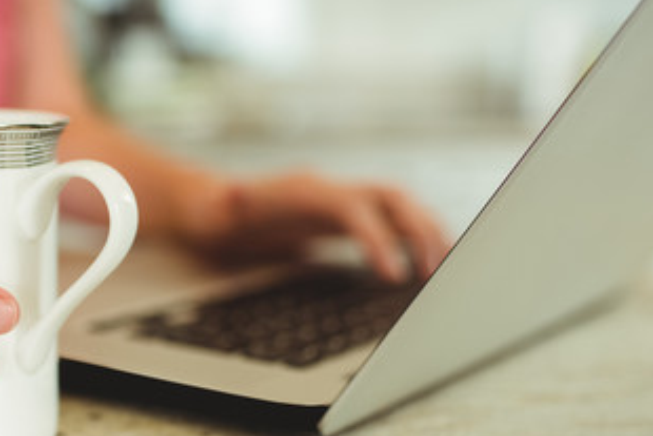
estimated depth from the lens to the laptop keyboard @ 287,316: 63cm
